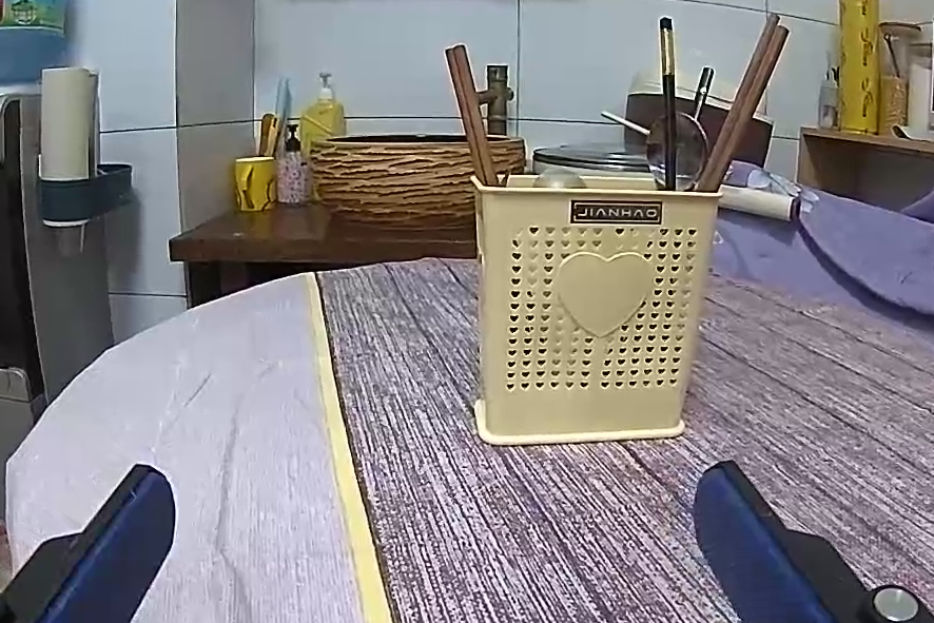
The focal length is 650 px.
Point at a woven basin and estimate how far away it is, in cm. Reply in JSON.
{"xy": [393, 180], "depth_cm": 100.1}
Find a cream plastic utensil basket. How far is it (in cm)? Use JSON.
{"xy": [592, 276], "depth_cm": 35.3}
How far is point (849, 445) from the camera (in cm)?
34.8
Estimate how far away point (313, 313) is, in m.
0.609
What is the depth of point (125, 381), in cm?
45.5
